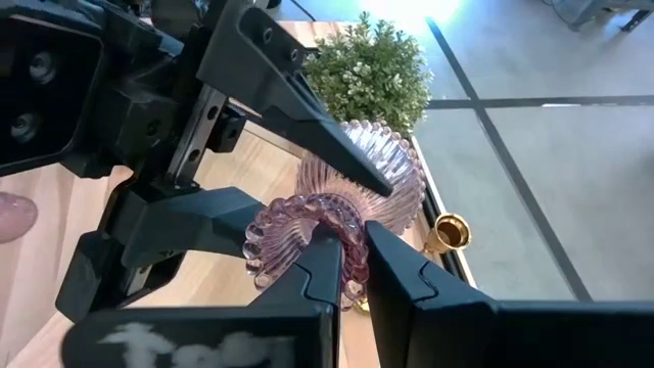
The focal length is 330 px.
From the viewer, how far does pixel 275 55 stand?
0.122m

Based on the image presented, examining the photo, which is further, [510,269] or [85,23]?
[510,269]

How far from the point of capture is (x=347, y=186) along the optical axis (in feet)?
0.411

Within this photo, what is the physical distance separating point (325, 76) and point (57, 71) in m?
0.417

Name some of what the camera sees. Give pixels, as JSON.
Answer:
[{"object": "cup", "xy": [307, 230]}]

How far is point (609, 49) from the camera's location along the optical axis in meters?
2.621

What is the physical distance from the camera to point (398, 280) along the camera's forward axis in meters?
0.068

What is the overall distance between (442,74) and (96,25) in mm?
2317

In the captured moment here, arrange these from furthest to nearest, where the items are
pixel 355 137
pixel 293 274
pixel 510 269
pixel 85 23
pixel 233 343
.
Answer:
1. pixel 510 269
2. pixel 355 137
3. pixel 85 23
4. pixel 293 274
5. pixel 233 343

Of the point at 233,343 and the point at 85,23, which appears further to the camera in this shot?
the point at 85,23

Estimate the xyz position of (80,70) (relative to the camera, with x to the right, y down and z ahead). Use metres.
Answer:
(-0.076, -0.035, 0.102)

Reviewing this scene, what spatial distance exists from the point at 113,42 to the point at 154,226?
6.8 cm

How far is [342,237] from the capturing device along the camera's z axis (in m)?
0.093

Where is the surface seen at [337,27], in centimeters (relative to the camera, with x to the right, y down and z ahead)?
(2.7, -36.5, 78.4)

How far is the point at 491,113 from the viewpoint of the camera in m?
2.031

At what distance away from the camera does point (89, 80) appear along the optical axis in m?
0.108

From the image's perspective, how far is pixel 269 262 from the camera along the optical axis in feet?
0.371

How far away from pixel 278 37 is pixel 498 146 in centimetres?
204.3
